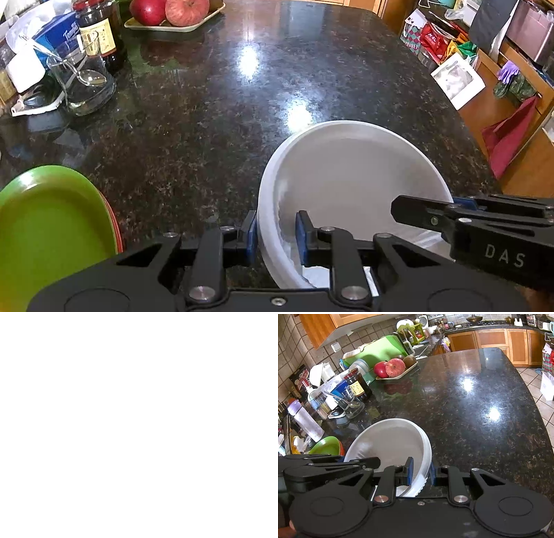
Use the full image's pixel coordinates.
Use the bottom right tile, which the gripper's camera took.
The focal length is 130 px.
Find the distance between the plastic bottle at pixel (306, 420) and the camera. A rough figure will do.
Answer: 41 cm
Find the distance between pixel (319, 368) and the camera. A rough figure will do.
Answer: 47 cm
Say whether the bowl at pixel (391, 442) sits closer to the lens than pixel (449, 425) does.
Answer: yep
